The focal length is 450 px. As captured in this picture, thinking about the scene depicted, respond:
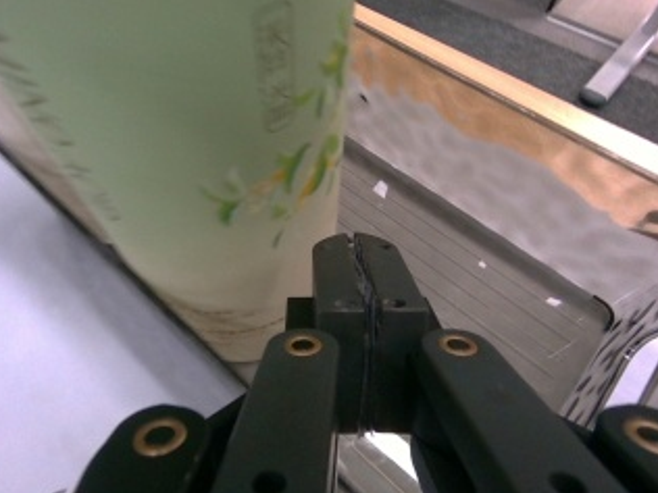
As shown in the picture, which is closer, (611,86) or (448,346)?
(448,346)

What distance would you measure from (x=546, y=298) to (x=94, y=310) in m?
0.22

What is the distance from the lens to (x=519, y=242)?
23.4 centimetres

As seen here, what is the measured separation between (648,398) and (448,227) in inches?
4.75

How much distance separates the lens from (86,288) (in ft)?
0.72

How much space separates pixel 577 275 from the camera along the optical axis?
0.22m

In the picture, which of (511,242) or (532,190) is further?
(511,242)

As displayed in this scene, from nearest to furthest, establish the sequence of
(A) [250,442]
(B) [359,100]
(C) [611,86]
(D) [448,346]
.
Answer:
(A) [250,442], (D) [448,346], (B) [359,100], (C) [611,86]

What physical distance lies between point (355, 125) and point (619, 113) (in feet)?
3.97

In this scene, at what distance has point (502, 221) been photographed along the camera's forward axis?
0.23m

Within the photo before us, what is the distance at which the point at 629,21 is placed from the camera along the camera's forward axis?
1.39 metres

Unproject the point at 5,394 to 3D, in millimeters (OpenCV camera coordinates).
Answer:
(-144, 66, 194)

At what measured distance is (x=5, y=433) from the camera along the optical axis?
0.19m

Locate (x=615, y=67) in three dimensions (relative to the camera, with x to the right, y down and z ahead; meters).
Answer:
(0.766, -0.480, 1.232)

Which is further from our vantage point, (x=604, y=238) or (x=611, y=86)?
(x=611, y=86)

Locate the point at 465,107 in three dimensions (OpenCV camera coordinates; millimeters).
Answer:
(60, -61, 200)

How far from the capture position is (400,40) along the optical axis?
0.20 metres

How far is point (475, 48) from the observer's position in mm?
1324

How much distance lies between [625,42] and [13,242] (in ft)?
5.09

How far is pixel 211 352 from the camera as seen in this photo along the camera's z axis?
0.20 m

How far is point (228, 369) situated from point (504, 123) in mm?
161

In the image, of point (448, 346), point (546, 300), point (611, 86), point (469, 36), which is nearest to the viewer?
point (448, 346)

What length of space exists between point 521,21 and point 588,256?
1440 millimetres
